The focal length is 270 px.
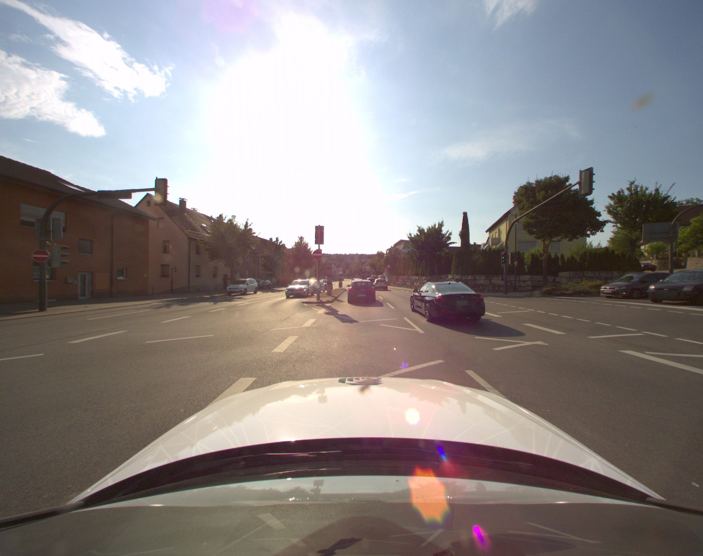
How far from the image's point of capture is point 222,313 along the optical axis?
11963mm

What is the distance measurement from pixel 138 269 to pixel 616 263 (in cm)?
4171

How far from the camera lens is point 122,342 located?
21.8 feet

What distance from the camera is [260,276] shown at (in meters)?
50.3

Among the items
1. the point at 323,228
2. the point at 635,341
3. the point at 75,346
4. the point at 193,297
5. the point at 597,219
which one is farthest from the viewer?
the point at 193,297

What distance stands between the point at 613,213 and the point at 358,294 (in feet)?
94.2

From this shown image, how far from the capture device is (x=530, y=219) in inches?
847

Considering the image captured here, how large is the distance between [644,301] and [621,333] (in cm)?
983

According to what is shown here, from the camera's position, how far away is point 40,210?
54.6ft

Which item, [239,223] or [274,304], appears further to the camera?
[239,223]

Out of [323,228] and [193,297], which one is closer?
[323,228]

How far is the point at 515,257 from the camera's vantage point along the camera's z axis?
2368 centimetres

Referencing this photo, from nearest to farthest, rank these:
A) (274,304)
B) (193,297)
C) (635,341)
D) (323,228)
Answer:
(635,341) < (274,304) < (323,228) < (193,297)

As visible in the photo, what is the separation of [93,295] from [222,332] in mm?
19226

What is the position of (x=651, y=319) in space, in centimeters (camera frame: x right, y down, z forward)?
(952, 129, 822)

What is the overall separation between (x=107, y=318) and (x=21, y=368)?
25.0ft

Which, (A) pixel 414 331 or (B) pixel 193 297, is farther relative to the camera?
(B) pixel 193 297

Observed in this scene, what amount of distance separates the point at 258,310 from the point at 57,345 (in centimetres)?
714

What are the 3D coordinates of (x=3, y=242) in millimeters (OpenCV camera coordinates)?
(-19050, -1926, 14908)

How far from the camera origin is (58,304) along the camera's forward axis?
1636 cm

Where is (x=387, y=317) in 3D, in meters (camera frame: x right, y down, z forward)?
(1.39, 1.51, 10.22)

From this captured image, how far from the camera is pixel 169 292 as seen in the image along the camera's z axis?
2944cm

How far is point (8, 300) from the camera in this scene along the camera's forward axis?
15.0 metres
